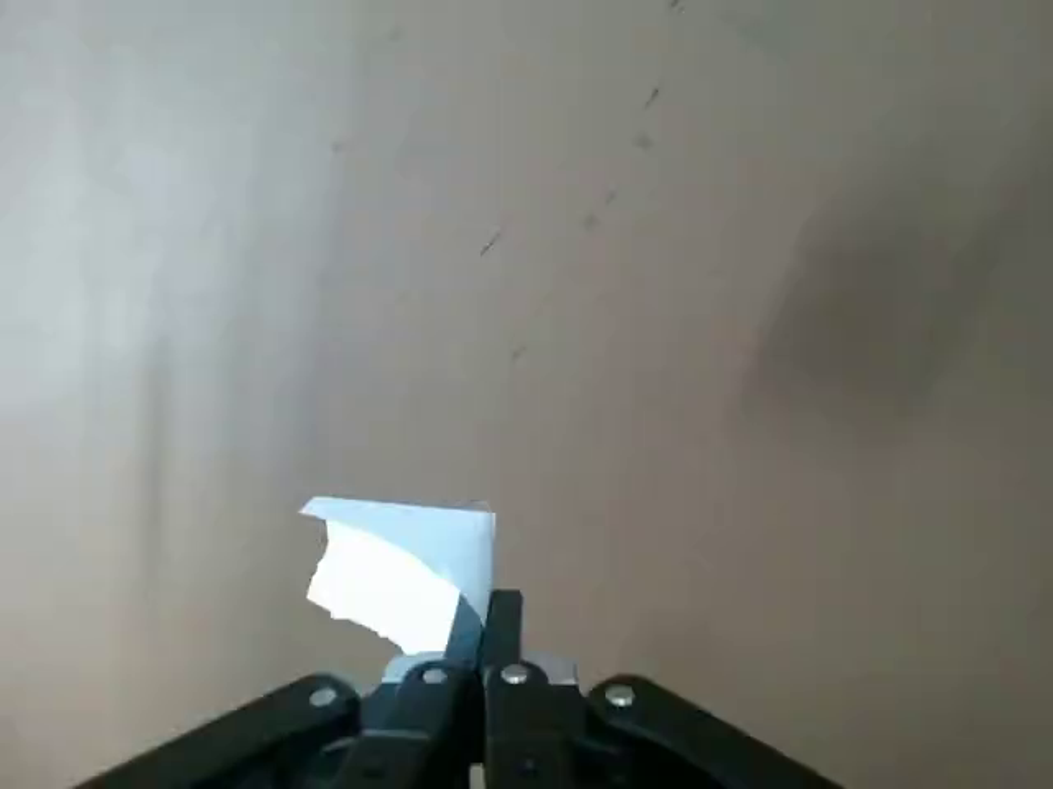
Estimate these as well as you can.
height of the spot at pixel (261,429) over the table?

About 0mm.

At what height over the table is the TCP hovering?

About 189mm.

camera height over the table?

About 313mm.

